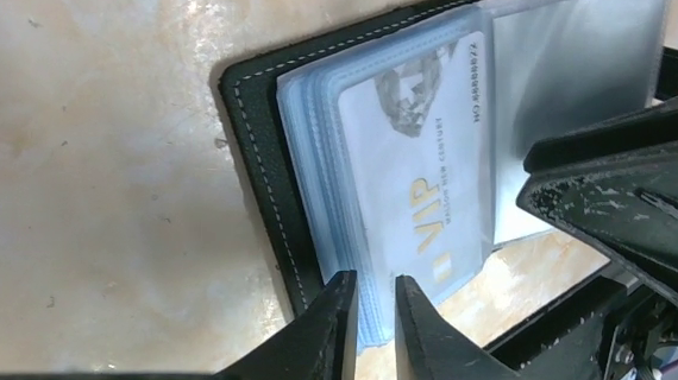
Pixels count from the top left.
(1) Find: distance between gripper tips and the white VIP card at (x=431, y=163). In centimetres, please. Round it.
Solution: 4 centimetres
